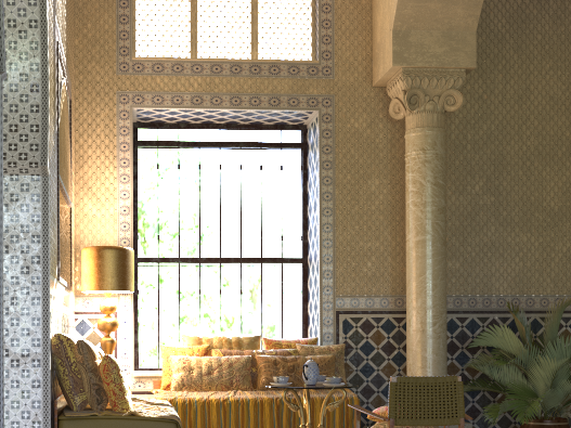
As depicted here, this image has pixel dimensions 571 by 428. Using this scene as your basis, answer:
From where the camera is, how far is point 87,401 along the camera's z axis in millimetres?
9602

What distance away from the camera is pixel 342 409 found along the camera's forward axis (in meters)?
13.0

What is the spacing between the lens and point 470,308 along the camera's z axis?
48.9 feet

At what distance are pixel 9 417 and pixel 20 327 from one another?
865 millimetres

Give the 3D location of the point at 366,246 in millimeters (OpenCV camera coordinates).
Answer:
(1226, 505, 14753)

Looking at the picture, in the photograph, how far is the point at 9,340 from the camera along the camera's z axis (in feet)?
29.2

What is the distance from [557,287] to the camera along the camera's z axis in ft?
49.7

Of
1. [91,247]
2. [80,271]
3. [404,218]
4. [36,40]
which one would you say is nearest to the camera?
[36,40]

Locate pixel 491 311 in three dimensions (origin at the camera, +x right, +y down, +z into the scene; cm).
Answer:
(315, 151, 1493)

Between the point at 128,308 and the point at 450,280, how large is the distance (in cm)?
492

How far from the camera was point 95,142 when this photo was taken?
14.3 metres

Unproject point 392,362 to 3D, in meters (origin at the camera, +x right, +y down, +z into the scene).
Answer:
(1.63, 2.26, 14.59)

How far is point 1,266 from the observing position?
5.63 metres

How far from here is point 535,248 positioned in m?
15.2

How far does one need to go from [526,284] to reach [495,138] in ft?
7.53

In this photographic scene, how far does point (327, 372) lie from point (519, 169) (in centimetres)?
447

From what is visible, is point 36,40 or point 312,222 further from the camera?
point 312,222

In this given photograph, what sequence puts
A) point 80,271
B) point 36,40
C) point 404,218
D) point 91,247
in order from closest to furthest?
1. point 36,40
2. point 91,247
3. point 80,271
4. point 404,218

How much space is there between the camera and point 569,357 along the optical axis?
1339cm

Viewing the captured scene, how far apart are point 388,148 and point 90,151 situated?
4503mm

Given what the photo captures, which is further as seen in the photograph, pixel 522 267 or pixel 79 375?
pixel 522 267

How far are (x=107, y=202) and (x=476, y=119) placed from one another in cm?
577
